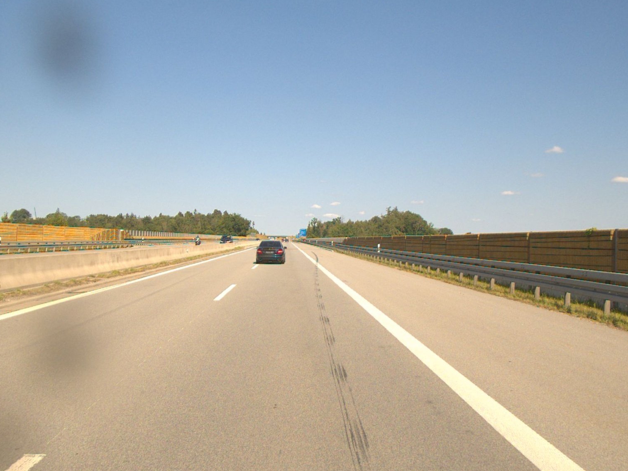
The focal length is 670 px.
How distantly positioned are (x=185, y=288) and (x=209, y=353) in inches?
467

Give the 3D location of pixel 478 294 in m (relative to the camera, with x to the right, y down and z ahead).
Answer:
(4.78, 1.62, 19.49)

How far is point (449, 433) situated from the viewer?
5.39m

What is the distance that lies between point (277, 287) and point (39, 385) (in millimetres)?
14354

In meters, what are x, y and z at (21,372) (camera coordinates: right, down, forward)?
(-3.26, 1.46, 7.45)

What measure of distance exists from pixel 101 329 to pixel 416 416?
686 cm

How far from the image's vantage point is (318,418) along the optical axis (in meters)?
5.87

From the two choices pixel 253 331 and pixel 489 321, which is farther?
pixel 489 321

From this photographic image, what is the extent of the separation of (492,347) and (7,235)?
5165cm

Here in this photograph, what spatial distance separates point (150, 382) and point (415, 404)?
2.77m

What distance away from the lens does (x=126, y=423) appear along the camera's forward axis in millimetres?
5531

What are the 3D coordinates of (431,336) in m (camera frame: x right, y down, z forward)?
(1.88, 1.55, 10.73)

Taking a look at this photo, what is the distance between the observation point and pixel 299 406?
6.12 meters

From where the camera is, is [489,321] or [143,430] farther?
[489,321]

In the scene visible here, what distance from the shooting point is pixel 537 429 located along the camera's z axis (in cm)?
550

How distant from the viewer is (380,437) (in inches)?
205

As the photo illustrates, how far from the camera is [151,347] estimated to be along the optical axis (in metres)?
9.46

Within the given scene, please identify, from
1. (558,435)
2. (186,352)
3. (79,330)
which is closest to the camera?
(558,435)

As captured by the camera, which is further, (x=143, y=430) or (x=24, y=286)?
(x=24, y=286)

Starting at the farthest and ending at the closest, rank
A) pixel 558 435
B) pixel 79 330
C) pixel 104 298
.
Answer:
1. pixel 104 298
2. pixel 79 330
3. pixel 558 435

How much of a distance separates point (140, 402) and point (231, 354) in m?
2.73

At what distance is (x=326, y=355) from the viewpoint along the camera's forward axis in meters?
8.83

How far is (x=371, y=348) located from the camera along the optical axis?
31.3 feet
